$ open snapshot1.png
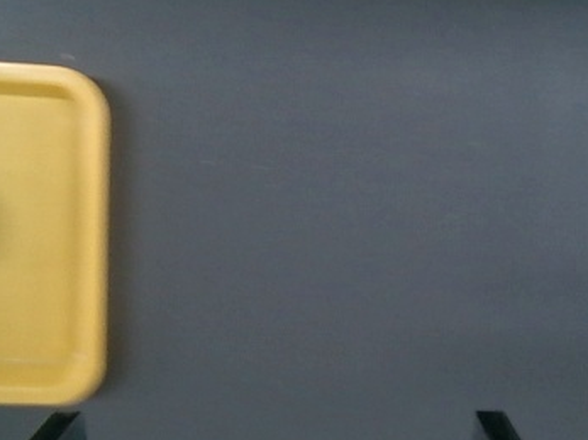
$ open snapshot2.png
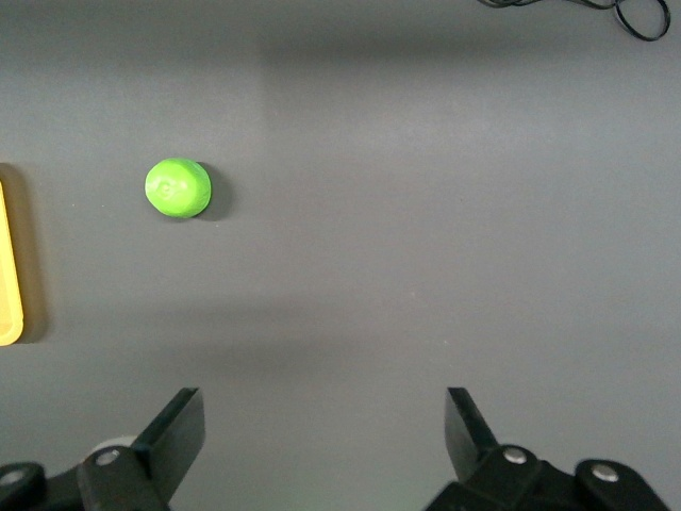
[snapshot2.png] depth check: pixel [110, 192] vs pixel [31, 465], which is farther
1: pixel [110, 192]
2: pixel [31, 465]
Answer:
1
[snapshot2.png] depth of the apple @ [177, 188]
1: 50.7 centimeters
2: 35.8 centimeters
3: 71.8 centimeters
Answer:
1
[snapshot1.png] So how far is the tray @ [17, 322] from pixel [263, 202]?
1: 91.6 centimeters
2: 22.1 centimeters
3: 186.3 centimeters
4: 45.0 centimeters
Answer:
2
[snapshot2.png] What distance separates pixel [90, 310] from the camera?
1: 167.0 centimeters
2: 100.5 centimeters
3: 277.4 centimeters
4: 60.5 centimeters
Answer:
4
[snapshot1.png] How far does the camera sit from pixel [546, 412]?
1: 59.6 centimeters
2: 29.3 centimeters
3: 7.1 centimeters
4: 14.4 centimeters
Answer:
1
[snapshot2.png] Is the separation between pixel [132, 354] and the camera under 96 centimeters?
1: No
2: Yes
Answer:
2
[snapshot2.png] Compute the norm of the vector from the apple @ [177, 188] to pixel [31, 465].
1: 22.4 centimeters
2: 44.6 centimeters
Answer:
2
